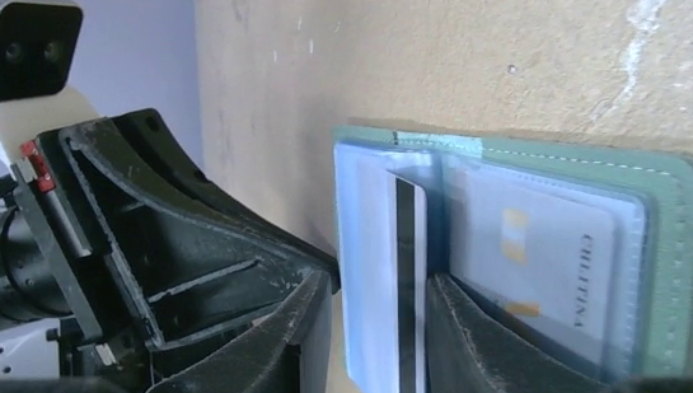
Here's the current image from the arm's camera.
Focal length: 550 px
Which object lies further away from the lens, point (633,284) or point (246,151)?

point (246,151)

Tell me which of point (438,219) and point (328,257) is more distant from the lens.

point (328,257)

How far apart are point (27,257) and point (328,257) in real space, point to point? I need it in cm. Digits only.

13.2

